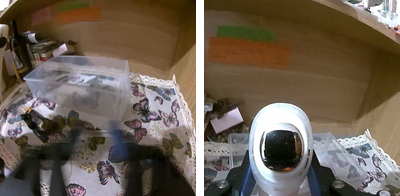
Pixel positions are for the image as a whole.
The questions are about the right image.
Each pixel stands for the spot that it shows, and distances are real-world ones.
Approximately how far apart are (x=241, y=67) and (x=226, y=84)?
5.8 centimetres

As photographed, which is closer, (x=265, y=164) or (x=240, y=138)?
(x=265, y=164)

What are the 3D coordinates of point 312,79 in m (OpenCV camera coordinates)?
(0.030, -0.054, 0.459)

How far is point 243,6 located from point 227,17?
0.286 ft

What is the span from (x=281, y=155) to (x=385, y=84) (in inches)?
19.77

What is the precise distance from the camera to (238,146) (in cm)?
31.9

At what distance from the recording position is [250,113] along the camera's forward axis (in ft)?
1.380

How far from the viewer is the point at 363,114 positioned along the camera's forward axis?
0.563 metres

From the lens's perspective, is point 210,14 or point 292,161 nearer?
point 292,161

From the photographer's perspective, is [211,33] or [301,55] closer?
[211,33]

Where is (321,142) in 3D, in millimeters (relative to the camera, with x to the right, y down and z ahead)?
(56, 123, 426)

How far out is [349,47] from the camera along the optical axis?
0.465m

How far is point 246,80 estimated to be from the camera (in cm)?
38.4

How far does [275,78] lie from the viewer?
41.4cm

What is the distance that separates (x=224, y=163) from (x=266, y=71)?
0.809 ft

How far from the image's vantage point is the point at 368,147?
0.501 meters

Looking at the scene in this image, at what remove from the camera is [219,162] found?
28.6cm
